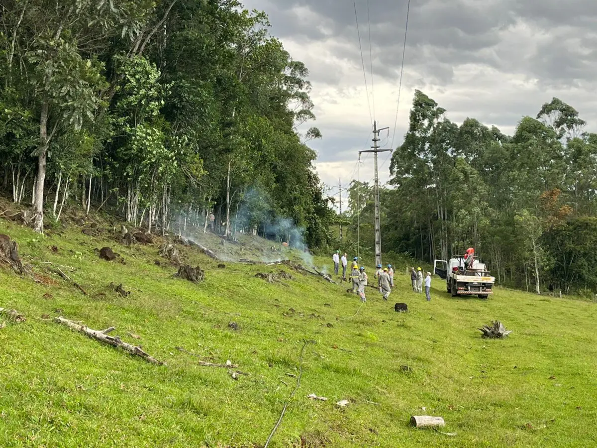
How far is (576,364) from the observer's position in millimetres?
13742

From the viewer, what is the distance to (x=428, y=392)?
10.6 metres

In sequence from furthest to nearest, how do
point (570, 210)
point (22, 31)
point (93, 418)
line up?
point (570, 210) > point (22, 31) > point (93, 418)

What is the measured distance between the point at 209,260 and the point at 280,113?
33757 millimetres

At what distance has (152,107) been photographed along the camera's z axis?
26875 millimetres

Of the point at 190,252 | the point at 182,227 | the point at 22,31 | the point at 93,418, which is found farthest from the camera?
the point at 182,227

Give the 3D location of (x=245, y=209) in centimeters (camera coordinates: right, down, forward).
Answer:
(-506, -139, 4322)

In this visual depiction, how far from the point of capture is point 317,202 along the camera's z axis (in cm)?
6191

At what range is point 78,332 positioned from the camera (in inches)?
340

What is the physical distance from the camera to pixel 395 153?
62.2m

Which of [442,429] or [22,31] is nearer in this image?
[442,429]

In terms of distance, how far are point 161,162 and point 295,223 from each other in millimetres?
26727

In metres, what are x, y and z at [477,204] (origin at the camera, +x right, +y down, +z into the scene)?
(20.01, -2.14, 50.94)

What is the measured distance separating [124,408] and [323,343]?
773 cm

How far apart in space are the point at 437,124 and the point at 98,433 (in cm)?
5684

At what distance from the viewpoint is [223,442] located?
5.93 metres

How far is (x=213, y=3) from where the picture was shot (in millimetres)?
31375

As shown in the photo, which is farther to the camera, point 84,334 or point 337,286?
point 337,286

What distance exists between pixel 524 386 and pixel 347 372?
15.2 ft

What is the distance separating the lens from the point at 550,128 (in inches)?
2078

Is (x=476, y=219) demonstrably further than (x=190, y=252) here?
Yes

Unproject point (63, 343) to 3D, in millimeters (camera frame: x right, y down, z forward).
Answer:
(-4029, 2046, 7840)

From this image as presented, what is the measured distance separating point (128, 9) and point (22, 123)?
6.75 meters
